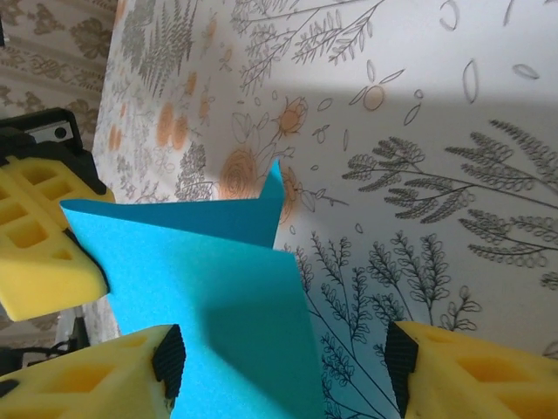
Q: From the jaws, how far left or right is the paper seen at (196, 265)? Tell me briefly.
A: Looks like 2.5 cm to the left.
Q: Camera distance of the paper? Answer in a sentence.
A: That's 9.5 cm.
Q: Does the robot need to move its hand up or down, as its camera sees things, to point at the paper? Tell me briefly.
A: Up, in the image.
